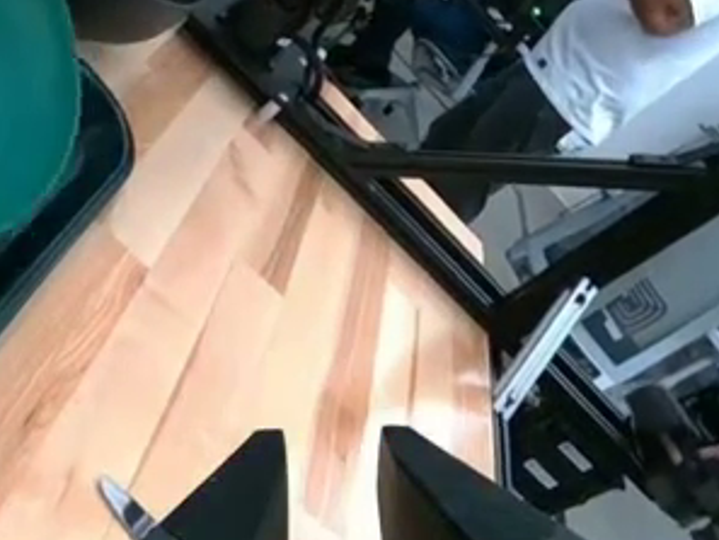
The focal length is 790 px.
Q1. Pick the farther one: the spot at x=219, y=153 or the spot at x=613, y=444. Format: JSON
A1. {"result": "spot at x=613, y=444"}

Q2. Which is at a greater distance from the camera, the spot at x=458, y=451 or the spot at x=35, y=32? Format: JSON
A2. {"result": "spot at x=458, y=451"}

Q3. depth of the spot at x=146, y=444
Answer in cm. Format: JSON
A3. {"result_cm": 36.7}

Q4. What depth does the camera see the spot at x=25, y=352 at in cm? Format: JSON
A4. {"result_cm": 34.1}

